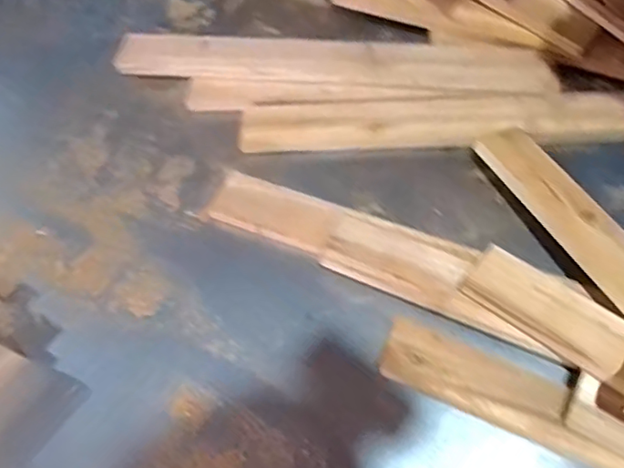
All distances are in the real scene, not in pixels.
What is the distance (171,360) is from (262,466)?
143 mm

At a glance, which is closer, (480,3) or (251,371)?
(251,371)

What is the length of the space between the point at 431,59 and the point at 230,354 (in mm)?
446

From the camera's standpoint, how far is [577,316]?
1.704 ft

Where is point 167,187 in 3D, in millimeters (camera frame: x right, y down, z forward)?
(-176, -57, 705)

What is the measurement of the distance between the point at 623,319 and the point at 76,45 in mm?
799

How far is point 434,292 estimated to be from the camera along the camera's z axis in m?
0.57

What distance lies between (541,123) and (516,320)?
0.27m

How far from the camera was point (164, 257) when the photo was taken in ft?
2.13

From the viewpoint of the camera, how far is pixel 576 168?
0.65 metres

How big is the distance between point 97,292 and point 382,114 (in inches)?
15.37

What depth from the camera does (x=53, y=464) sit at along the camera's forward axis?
0.56m

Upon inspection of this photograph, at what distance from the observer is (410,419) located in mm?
539

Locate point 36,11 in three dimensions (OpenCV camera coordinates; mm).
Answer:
(-422, -343, 903)

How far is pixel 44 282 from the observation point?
653 millimetres

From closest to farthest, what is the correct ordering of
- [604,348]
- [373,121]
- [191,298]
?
[604,348] < [191,298] < [373,121]

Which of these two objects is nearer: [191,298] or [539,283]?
[539,283]

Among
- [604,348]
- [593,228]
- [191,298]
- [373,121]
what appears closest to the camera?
[604,348]

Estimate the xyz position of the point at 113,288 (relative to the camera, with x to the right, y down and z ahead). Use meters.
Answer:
(-0.216, 0.059, 0.636)

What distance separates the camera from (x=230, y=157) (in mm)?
706

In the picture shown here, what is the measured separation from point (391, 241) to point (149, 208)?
29.9cm

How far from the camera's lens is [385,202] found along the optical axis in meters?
0.68
